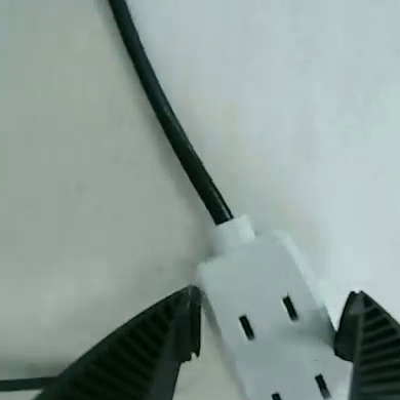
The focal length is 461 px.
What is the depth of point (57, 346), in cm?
13.1
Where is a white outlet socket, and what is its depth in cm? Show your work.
Pixel: (275, 350)
Edge pixels: (220, 341), (326, 299)
Apparent span = √((326 − 220)² + (341 − 299)²) = 114 px
Actual span ≈ 3.1 cm
Distance = focal length × actual span / apparent span = 461 × 3.1 / 114 = 12.5 cm
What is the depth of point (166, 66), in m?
0.121
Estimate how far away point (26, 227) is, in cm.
12.5
